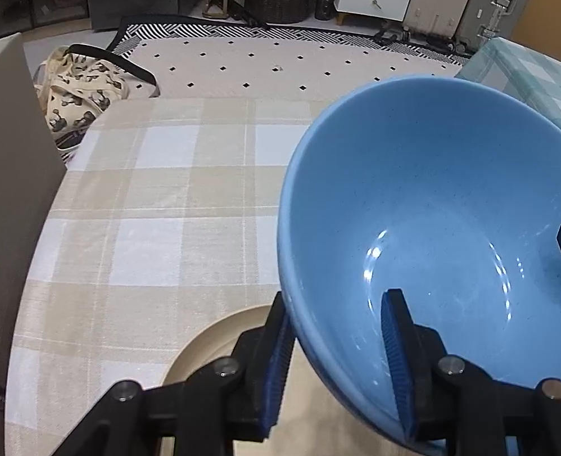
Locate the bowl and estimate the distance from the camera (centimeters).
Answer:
(457, 231), 16.9 centimeters

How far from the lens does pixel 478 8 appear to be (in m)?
1.259

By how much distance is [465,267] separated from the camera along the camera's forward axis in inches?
6.43

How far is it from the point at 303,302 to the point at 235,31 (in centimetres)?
155.0

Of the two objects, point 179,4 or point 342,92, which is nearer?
point 342,92

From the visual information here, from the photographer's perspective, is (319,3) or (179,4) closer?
(179,4)

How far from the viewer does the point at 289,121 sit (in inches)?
17.78

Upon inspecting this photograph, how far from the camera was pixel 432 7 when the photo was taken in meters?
1.308

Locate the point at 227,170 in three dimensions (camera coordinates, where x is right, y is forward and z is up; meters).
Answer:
(-0.062, 0.391, 0.065)

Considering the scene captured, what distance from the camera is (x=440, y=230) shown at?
17.0cm

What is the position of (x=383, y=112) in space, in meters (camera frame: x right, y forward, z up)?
(0.045, 0.145, 0.052)

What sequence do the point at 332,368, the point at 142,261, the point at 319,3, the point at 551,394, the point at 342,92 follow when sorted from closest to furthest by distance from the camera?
1. the point at 551,394
2. the point at 332,368
3. the point at 142,261
4. the point at 342,92
5. the point at 319,3

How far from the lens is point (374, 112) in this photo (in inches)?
5.59

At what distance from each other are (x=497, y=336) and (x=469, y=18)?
5.958 ft

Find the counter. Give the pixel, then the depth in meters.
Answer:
[148,203], 0.358 meters

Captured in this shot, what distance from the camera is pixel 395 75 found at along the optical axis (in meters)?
1.233

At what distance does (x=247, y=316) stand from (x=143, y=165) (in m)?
0.241

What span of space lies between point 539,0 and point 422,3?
1.185m

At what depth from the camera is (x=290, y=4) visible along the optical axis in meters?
1.365
